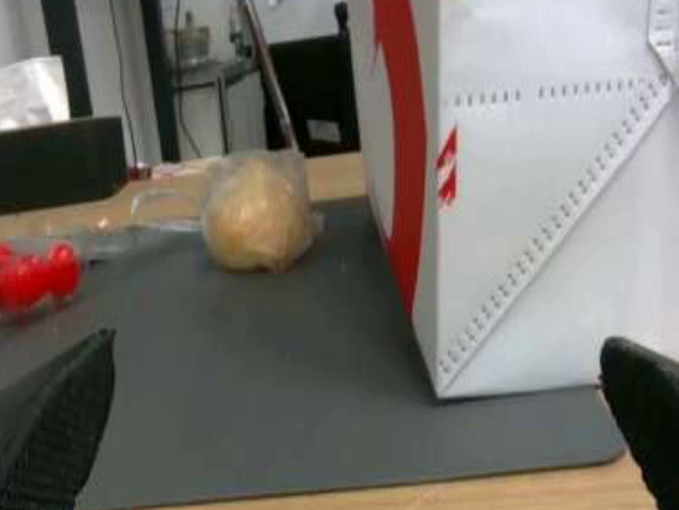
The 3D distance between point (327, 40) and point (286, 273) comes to 89.2 in.
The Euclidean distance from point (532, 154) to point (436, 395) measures 3.2 in.
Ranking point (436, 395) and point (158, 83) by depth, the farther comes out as point (158, 83).
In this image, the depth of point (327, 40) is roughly 101.3 in.
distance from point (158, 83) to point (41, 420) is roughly 55.9 in
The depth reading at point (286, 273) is 16.5 in.
